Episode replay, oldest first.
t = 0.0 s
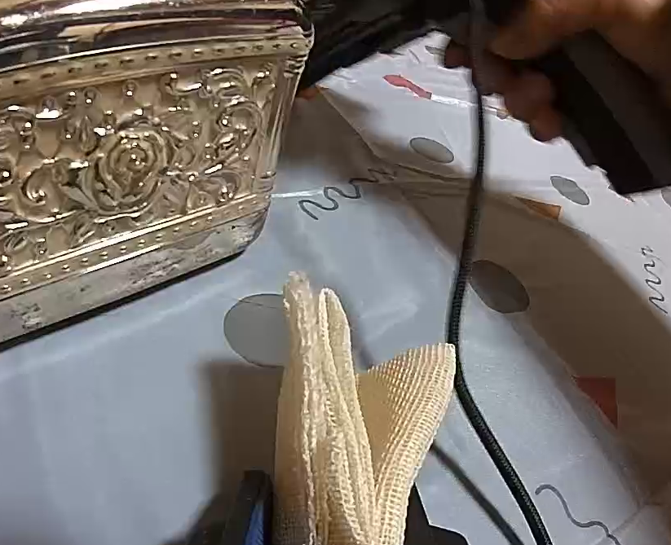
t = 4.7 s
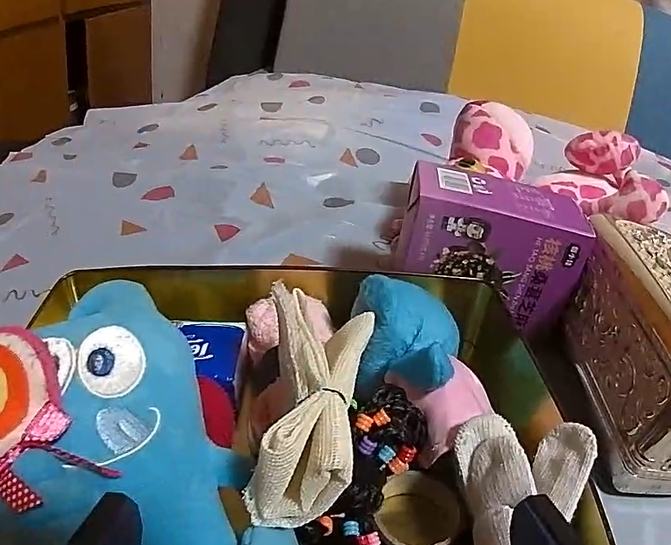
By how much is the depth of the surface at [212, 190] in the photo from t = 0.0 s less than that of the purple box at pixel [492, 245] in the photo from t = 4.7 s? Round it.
15 cm
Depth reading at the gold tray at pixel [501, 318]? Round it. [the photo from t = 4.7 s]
29 cm
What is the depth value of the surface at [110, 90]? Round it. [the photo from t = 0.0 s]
10 cm
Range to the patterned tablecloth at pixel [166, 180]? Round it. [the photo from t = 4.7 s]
51 cm
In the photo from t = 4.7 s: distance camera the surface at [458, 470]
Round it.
20 cm
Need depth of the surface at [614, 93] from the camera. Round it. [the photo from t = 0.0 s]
17 cm
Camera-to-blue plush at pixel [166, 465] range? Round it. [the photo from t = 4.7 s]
16 cm
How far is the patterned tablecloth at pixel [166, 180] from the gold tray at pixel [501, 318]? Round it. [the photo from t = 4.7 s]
38 cm
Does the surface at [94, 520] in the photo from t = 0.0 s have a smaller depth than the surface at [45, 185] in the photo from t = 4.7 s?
yes
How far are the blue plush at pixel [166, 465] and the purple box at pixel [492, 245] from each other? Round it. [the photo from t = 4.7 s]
23 cm
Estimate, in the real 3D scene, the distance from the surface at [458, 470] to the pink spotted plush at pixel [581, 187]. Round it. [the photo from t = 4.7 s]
31 cm
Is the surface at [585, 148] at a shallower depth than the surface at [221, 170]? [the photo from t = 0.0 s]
no
